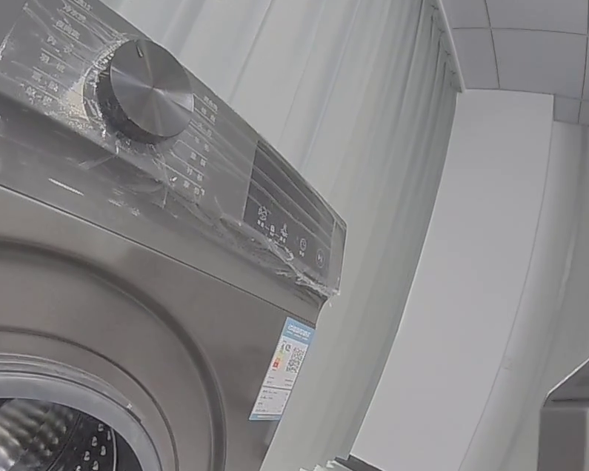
> How far is point column 295, row 209 from me, looking through this camera?
1) 0.21 meters 2) 0.36 meters
2) 0.36 meters
> Am I right that point column 334, row 55 is closer to the camera than point column 167, row 449, or not?
1) No 2) Yes
1) No
> quick q: point column 501, row 446 under 3 meters from the cam?
1) No 2) Yes
2) Yes
> Depth estimate for point column 494, row 405, please.
1) 4.74 meters 2) 0.50 meters 3) 1.06 meters 4) 2.24 meters
4) 2.24 meters
> Give me the depth of point column 267, row 124.
1) 0.64 meters 2) 1.17 meters
2) 1.17 meters
